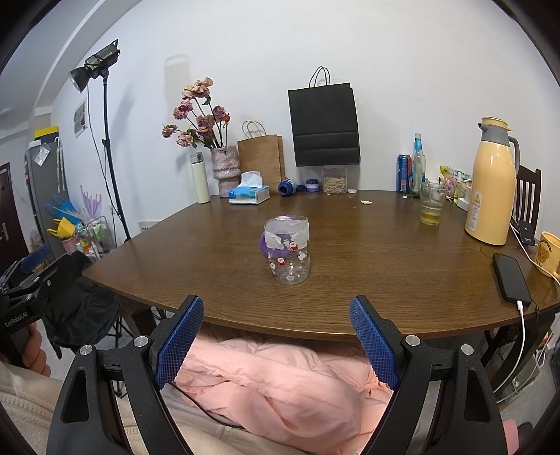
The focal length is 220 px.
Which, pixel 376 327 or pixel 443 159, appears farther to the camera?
pixel 443 159

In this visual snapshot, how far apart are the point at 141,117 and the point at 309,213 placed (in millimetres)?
1280

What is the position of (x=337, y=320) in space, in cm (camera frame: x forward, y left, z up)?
(25.1, -7.7, -10.4)

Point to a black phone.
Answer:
(512, 278)

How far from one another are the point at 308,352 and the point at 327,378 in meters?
0.06

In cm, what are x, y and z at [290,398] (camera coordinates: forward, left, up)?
(20.0, -1.6, -18.7)

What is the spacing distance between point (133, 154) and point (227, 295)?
143.2 centimetres

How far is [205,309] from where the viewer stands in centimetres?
29.5

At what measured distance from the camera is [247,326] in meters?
0.27

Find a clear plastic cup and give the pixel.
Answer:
(288,254)

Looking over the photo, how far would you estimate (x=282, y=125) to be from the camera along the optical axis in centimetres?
87.4

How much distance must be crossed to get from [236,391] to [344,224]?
17.94 inches

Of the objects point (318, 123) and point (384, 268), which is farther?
point (318, 123)

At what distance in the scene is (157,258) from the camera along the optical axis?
0.47 metres

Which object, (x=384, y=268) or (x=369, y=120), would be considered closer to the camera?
(x=384, y=268)

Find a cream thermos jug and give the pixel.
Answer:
(492, 189)

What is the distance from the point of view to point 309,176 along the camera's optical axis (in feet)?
3.11

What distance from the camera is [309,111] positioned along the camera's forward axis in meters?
0.72

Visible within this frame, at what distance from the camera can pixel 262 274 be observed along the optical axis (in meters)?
0.37

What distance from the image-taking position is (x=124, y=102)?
1011 millimetres
